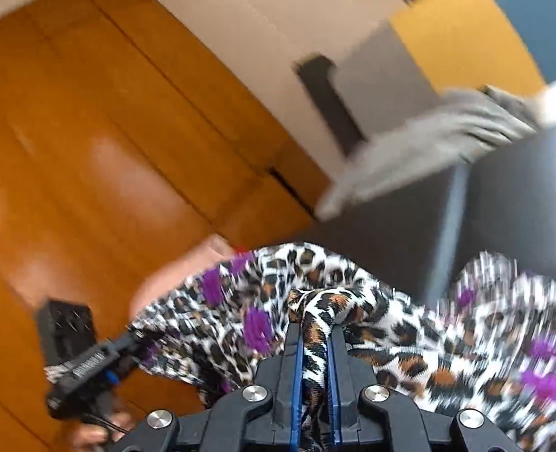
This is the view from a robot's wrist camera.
Point [252, 107] sits deeper in the scene than point [334, 30], by 0.403 m.
The depth offset of point [319, 396] relative to point [463, 416] is 0.035 m.
The camera sees point [65, 261] at a depth of 0.998 m.
Along the camera's viewing axis, point [61, 228] is 1.012 m out.
As the crow flies, point [463, 416] to point [61, 228] is 1.326 m.
